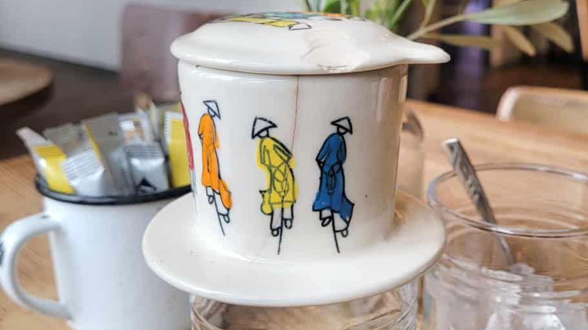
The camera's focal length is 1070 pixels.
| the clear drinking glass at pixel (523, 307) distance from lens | 15.0in |
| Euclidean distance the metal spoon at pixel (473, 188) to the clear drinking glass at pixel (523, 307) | 1.9in |
